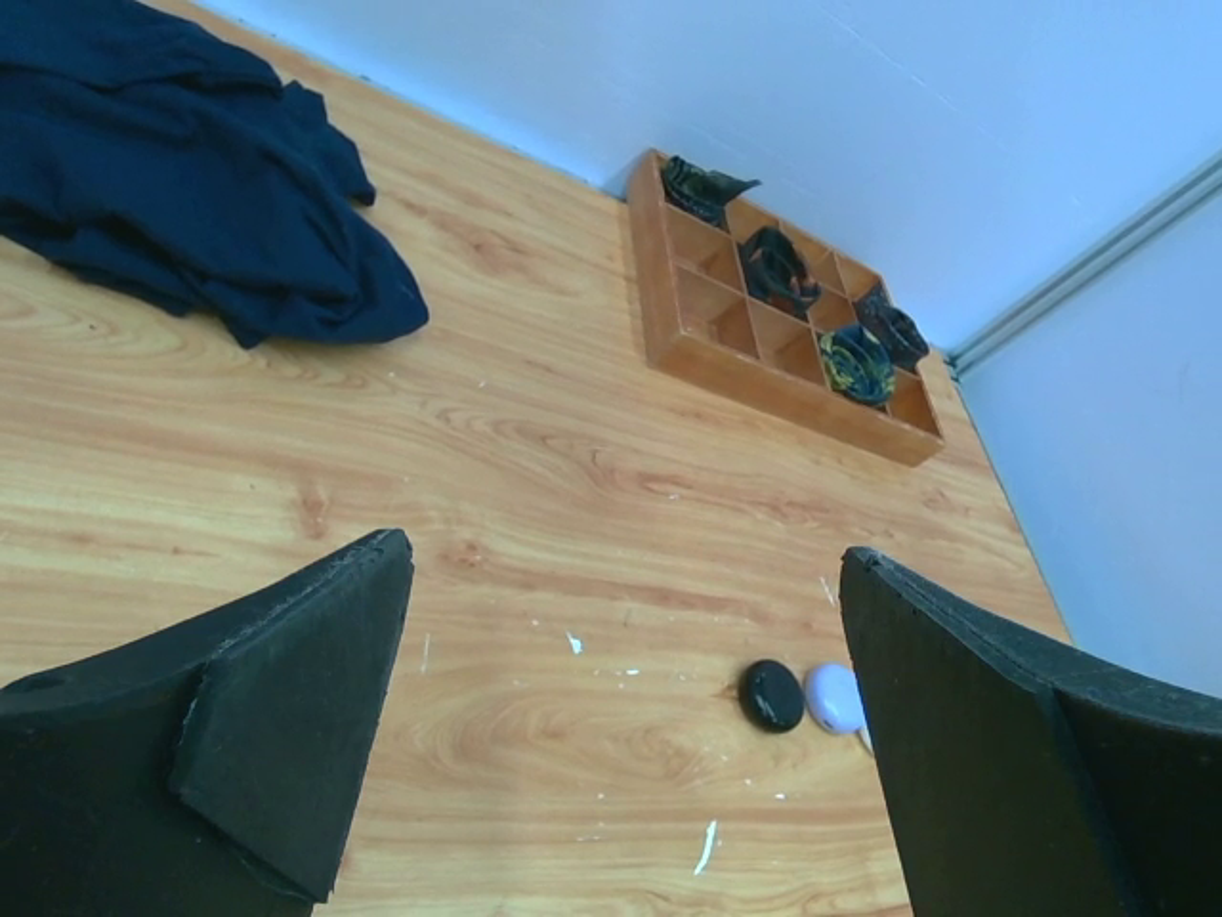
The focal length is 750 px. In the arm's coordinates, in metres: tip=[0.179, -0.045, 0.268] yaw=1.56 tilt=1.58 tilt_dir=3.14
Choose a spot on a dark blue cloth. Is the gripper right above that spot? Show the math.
Dark blue cloth: pixel (188, 182)
Going straight down, the gripper lands at: (298, 832)
Gap right in the picture ≈ -0.164 m
Gap up in the picture ≈ 0.290 m
Picture right, in the arm's axes = (cos(yaw), sin(yaw)) = (cos(1.56), sin(1.56)) = (0.011, 1.000)
Picture up, in the arm's axes = (-sin(yaw), cos(yaw)) = (-1.000, 0.011)
Move = gap right * picture right + gap up * picture up = -0.164 * (0.011, 1.000) + 0.290 * (-1.000, 0.011) = (-0.292, -0.161) m
New position = tip + move = (0.179, -0.045) + (-0.292, -0.161) = (-0.113, -0.206) m
Distance to move = sqrt((-0.292)^2 + (-0.161)^2) = 0.333 m
Lined up (within 0.02 m)? 0.333 >= 0.02, so no
